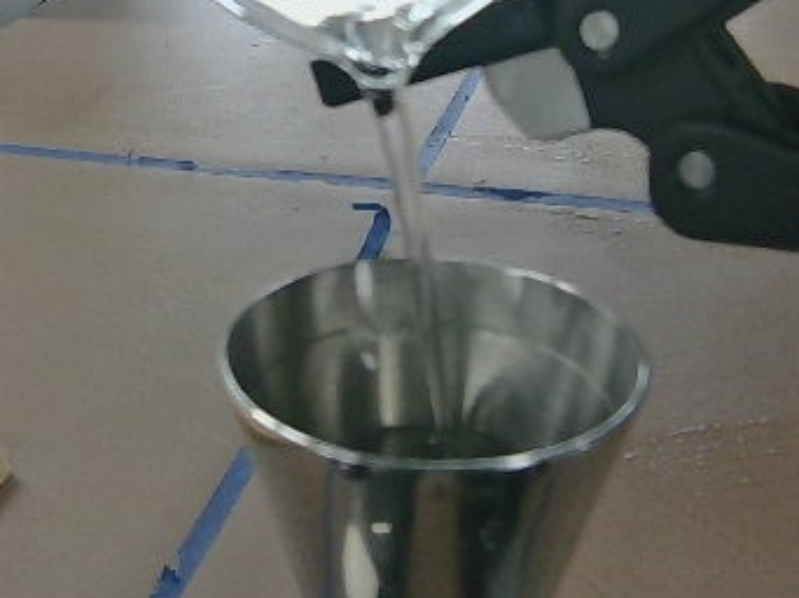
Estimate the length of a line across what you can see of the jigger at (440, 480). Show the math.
Actual size ≈ 4.7 cm
Edges: (260, 480), (603, 480)
Size in pixels = 603 - 260 = 343 px
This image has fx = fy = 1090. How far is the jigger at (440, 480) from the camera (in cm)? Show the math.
Distance = focal length × actual size / size in pixels = 1090 × 4.7 / 343 = 14.9 cm
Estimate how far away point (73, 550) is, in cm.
38.3
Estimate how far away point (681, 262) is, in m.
0.495
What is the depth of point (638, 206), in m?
0.541
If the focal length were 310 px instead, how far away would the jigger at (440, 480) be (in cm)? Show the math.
Distance = focal length × actual size / size in pixels = 310 × 4.7 / 343 = 4.2 cm
